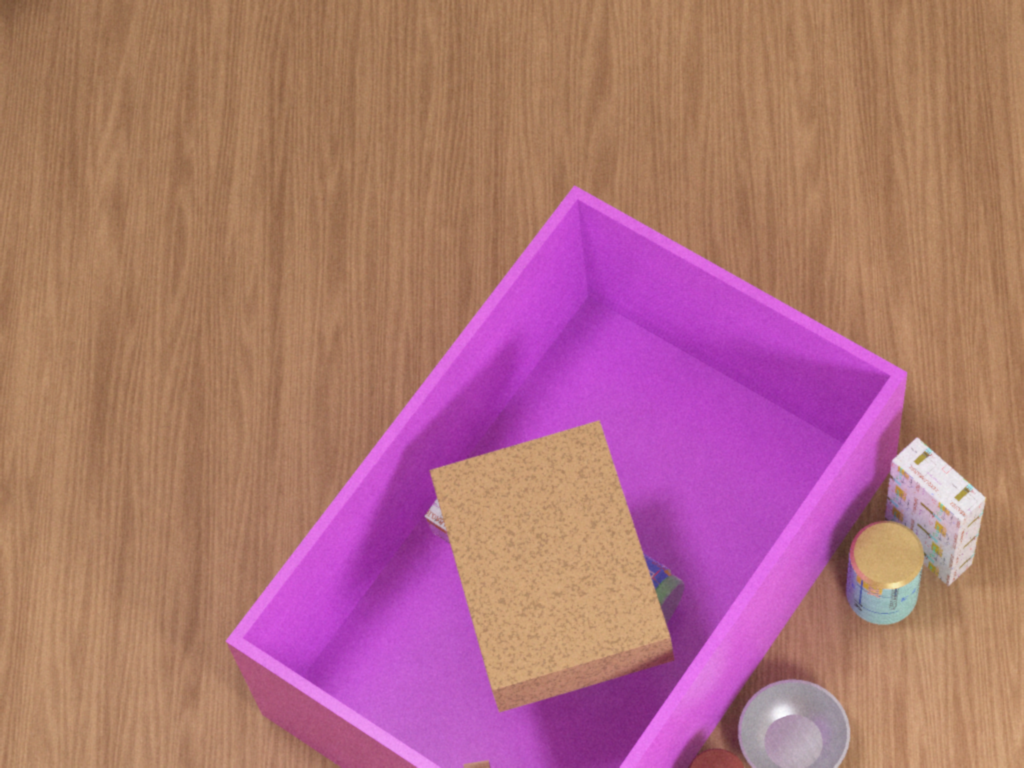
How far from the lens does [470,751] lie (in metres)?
2.751

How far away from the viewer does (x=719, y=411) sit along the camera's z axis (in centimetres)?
289.7

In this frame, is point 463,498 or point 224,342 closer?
point 463,498

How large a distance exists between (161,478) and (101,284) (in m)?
0.256

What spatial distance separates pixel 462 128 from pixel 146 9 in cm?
42.0

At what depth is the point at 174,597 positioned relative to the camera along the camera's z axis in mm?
2854

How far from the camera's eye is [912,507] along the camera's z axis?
2716mm

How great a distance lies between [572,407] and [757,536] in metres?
0.250

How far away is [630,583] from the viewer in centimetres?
258.4

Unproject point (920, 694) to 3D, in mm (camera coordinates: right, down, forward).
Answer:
(418, 318, 2744)

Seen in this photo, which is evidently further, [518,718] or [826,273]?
[826,273]

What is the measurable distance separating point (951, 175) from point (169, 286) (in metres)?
0.887

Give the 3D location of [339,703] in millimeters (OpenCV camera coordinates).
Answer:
(-164, 305, 2555)

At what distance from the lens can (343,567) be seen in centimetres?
273.7

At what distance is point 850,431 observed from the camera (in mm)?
2833

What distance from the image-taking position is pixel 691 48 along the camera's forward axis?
122.21 inches
